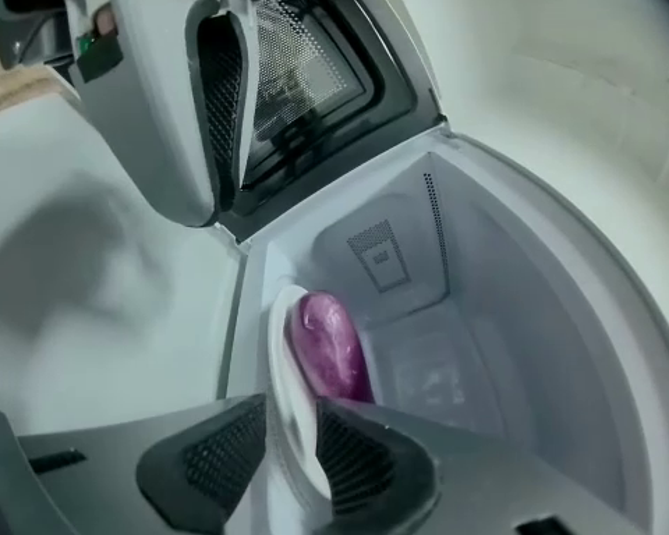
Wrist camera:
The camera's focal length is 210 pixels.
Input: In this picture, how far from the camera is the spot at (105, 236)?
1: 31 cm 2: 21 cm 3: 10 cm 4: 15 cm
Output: 3
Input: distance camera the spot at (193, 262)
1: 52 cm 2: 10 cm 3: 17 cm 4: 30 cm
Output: 3
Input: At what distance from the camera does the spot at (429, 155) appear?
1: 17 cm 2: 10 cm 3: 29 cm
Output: 1
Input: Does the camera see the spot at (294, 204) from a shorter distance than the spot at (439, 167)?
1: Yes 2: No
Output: 2
